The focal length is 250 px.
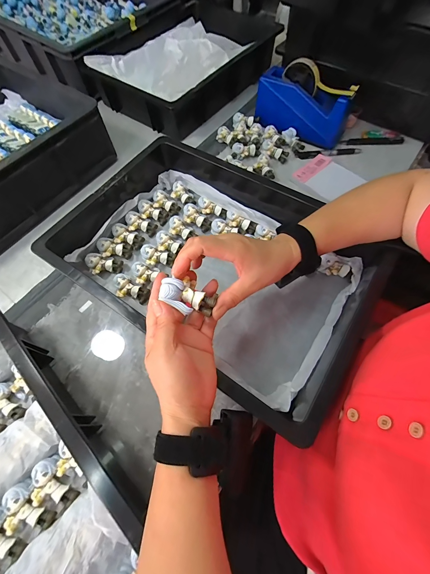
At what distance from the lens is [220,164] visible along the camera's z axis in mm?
436

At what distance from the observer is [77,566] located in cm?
25.7

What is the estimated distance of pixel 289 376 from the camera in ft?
1.176

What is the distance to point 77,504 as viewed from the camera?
0.278 meters

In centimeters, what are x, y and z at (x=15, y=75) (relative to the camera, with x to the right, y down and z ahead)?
(-42.6, -45.1, 54.2)

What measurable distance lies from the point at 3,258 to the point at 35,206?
11.3 centimetres

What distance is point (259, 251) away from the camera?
0.917ft

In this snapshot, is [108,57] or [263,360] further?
[108,57]

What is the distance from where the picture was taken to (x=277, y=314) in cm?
39.9

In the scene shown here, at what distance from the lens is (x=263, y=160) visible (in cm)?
51.5

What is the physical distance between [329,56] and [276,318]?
1.667 feet

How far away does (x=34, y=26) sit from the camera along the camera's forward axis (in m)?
0.686

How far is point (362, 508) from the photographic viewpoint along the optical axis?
0.652 feet

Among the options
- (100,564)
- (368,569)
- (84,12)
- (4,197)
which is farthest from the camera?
(84,12)

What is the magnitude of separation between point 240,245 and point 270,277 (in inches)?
1.91

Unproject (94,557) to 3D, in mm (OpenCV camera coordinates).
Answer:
(-123, 277, 260)

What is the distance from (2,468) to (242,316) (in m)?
0.352

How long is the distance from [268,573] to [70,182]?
0.772 metres

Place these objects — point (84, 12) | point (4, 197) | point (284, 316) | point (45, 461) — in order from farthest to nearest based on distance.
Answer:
point (84, 12)
point (4, 197)
point (284, 316)
point (45, 461)

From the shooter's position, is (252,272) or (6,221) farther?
(6,221)

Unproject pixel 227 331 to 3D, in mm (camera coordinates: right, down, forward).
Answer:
(19, 70, 393)

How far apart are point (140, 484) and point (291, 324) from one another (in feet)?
0.943

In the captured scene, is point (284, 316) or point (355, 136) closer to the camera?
point (284, 316)
